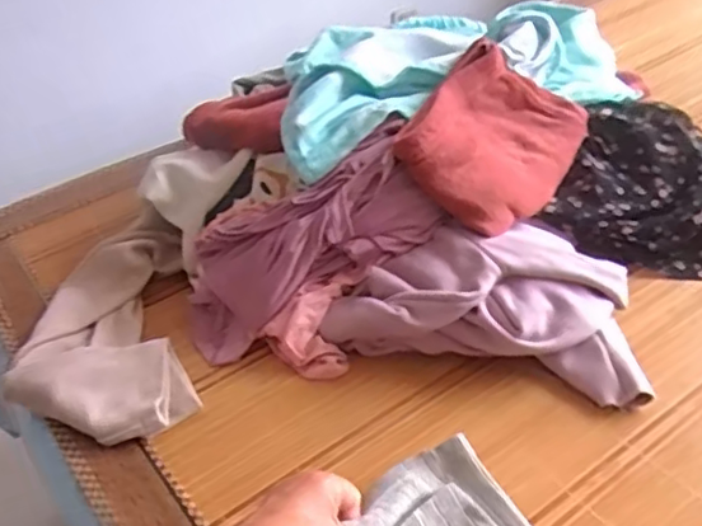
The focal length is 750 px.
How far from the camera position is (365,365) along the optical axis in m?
0.72

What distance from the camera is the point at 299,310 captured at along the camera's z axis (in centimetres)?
73.4

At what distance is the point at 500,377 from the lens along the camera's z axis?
26.83 inches

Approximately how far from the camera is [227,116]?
88.8 cm

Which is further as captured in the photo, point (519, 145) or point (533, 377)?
point (519, 145)

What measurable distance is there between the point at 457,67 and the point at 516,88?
3.44 inches

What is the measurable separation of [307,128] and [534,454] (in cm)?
39.1

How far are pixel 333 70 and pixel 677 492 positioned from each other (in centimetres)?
54.6

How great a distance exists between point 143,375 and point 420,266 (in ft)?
0.94

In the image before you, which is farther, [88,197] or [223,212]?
[88,197]

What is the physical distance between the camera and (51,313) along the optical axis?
2.642 feet

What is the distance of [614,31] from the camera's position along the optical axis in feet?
4.36

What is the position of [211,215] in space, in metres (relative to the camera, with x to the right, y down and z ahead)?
(-0.155, -0.053, 0.834)

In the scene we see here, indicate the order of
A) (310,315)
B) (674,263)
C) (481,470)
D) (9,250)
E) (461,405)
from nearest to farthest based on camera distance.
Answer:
(481,470) → (461,405) → (310,315) → (674,263) → (9,250)

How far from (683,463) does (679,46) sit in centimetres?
92.5

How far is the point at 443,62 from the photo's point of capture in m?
0.87

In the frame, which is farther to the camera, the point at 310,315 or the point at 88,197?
the point at 88,197

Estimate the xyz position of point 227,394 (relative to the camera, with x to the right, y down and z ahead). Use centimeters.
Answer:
(-11.7, 12.4, 70.2)

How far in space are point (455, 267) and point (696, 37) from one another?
87.6cm

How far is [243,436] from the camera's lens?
0.66 metres

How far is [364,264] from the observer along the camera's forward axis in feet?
2.48

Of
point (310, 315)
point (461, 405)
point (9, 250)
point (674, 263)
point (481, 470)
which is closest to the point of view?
point (481, 470)

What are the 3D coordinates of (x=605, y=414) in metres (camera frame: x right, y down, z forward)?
(0.218, 0.130, 0.639)
